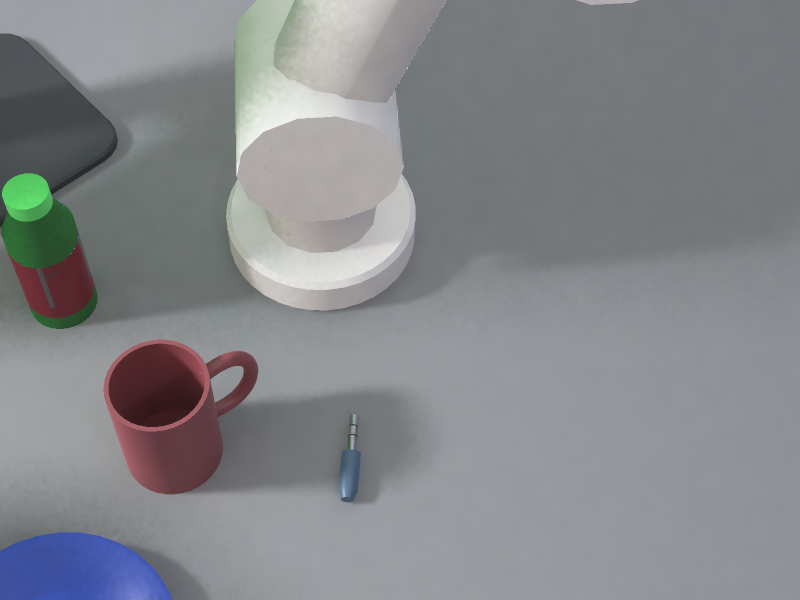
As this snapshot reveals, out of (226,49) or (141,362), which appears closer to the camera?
(141,362)

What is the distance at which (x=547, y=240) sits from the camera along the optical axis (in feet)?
3.28

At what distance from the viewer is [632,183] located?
1.03m

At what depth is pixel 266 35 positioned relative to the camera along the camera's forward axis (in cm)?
84.7

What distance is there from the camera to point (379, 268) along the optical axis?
3.095ft

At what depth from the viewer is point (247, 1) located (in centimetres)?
113.5

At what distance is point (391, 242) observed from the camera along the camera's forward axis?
0.95m

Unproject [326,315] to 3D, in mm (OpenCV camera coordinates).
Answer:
(-54, 11, 959)

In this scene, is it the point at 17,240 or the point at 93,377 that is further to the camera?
the point at 93,377

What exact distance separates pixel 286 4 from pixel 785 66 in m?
0.47

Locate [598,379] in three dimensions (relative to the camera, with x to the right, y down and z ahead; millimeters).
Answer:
(142, 57, 935)

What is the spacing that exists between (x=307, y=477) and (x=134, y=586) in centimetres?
13.5

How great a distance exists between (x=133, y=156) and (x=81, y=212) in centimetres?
6.5

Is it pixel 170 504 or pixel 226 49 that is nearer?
pixel 170 504

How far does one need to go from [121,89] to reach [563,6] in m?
0.39

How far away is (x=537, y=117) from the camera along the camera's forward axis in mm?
1069

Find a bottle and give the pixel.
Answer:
[47, 253]

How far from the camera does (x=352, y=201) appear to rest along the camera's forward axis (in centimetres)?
87.1
